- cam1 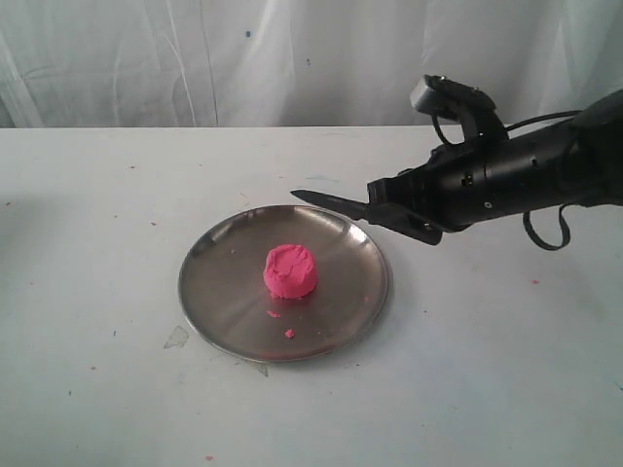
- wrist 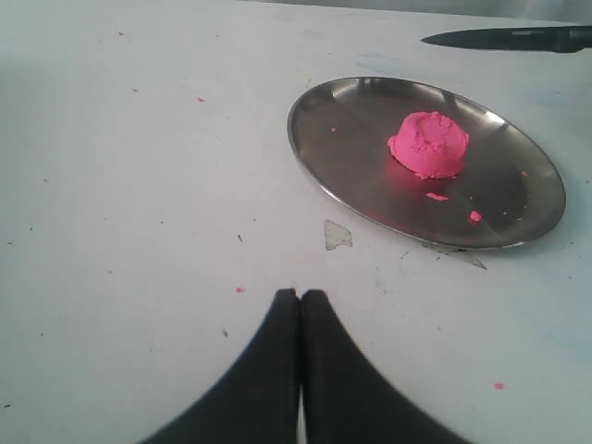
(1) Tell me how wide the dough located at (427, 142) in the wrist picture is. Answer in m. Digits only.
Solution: 0.070
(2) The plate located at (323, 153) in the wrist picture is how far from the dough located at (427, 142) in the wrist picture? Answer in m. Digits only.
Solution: 0.094
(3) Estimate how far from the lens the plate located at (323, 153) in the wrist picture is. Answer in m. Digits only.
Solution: 0.413
